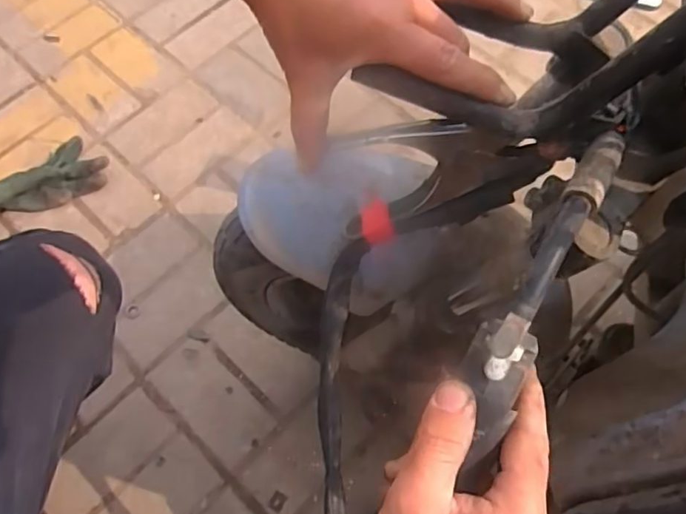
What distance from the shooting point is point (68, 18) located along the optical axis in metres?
1.16

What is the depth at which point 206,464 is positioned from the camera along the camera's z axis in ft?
2.54

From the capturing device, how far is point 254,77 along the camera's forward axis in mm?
1077

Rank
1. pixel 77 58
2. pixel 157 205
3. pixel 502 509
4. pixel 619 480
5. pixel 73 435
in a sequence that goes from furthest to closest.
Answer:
pixel 77 58 → pixel 157 205 → pixel 73 435 → pixel 619 480 → pixel 502 509

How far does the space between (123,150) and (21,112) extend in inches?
8.58

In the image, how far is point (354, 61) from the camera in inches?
12.12

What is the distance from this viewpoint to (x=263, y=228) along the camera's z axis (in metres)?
0.48

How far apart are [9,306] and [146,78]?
719mm

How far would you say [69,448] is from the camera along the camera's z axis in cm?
79.8

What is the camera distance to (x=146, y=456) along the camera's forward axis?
783 millimetres

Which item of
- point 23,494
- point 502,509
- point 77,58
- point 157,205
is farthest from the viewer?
point 77,58

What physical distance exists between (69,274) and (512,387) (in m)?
0.38

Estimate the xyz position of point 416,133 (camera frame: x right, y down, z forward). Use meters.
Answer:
(0.043, -0.073, 0.345)

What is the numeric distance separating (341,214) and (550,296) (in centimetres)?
20.1

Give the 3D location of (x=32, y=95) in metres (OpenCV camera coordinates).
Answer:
(-0.561, -0.292, 1.083)

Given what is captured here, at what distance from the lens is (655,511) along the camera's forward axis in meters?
0.32

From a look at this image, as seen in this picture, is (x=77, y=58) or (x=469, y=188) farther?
(x=77, y=58)

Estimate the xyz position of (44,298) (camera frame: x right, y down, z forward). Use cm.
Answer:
(-24.1, 3.4, 47.9)

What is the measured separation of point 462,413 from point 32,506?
0.39m

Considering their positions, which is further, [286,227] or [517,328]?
[286,227]

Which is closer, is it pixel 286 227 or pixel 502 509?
pixel 502 509

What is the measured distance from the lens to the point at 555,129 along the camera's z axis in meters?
0.30

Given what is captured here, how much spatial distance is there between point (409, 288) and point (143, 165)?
68.4 centimetres
